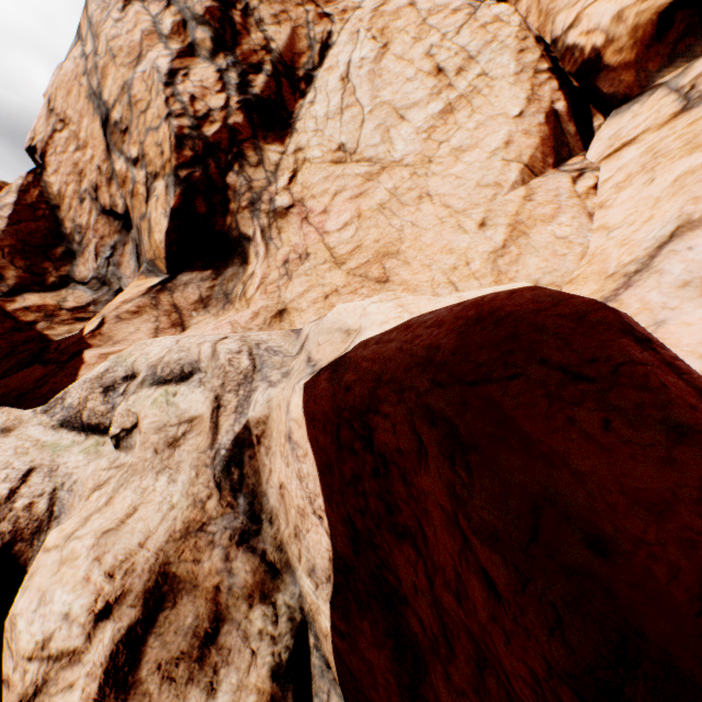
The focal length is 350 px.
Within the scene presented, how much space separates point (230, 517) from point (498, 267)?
26.3 feet

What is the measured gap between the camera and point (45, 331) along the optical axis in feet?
47.2

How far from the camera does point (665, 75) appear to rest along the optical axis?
986 cm

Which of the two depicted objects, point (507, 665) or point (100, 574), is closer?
point (507, 665)

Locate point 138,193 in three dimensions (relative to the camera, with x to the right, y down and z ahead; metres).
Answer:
(-8.49, -6.30, 14.05)

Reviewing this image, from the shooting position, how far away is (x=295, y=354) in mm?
4668

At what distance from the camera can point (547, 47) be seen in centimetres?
1310

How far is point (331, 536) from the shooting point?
9.02ft

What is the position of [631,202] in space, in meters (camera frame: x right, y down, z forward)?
(6.33, -3.35, 7.92)

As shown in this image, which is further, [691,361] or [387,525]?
[691,361]

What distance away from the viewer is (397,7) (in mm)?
14578

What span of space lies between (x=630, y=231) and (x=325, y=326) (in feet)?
24.5

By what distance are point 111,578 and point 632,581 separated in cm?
393

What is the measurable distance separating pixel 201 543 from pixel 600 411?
3.73m

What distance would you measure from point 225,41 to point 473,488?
19.2 meters

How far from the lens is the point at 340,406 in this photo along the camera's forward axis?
240 centimetres

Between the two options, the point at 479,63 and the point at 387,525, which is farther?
the point at 479,63

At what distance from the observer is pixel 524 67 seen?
12055 millimetres

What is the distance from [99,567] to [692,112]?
43.6 feet

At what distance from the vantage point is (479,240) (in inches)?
360

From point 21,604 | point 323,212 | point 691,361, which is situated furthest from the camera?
point 323,212

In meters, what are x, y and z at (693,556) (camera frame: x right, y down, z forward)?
(1.11, 0.67, 1.14)

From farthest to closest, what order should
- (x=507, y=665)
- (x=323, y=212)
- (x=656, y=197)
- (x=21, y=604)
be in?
(x=323, y=212) > (x=656, y=197) > (x=21, y=604) > (x=507, y=665)
